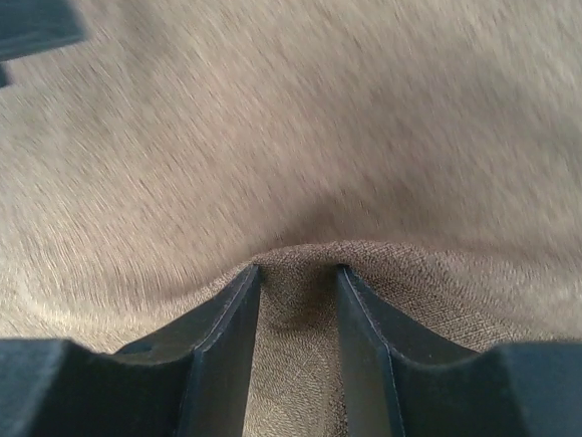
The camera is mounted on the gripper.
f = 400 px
what's the real distance point (256,125) to point (506,411)
Spell it out.
Answer:
Fourteen centimetres
Is the distance from the camera to point (506,411) smaller than the distance from the camera to point (356,297)?
Answer:
Yes
At what distance from the camera does point (238,187) appear? Spell it out.
Answer:
Sixteen centimetres
Pick the farther one: point (477,53) or point (256,125).
Answer:
Point (256,125)
Given point (173,272) and point (468,310), return the one farther from the camera.
Answer:
Point (173,272)
